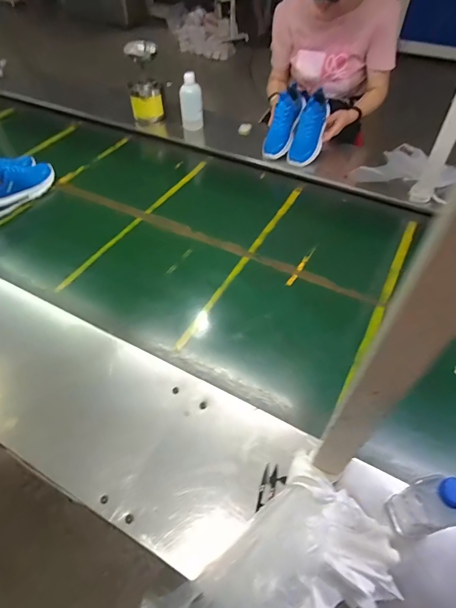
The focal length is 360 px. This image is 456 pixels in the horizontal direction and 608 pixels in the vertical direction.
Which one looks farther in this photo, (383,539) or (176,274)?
(176,274)

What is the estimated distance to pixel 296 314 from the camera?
2.781ft

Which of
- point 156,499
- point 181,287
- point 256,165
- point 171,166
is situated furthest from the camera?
point 171,166

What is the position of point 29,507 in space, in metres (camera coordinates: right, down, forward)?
(-0.651, 0.666, 1.176)

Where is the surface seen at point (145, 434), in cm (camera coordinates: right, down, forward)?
(-14.7, 23.0, 63.6)

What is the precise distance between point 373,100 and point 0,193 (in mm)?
1238

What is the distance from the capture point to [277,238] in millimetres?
1305

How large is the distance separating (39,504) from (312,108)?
4.975 ft

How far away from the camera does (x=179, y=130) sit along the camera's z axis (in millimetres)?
1311

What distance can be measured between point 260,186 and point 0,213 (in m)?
0.819

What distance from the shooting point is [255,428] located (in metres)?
0.623

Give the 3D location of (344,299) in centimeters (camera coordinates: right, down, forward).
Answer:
(26.6, -1.0, 82.2)

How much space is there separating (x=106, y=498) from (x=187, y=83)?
3.960 feet

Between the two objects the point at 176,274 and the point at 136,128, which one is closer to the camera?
the point at 176,274

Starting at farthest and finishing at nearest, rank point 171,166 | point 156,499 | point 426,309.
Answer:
point 171,166, point 426,309, point 156,499

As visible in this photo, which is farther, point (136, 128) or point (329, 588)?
point (136, 128)

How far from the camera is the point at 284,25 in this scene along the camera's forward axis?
1.205m

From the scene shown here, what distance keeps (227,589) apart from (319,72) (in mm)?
1439

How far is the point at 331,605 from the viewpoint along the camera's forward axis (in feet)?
1.537

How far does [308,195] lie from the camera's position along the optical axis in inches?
45.99

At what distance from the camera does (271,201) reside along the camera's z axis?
1.266 m

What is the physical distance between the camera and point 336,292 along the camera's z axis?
2.833 ft

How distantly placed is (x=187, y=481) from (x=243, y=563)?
18.0 cm
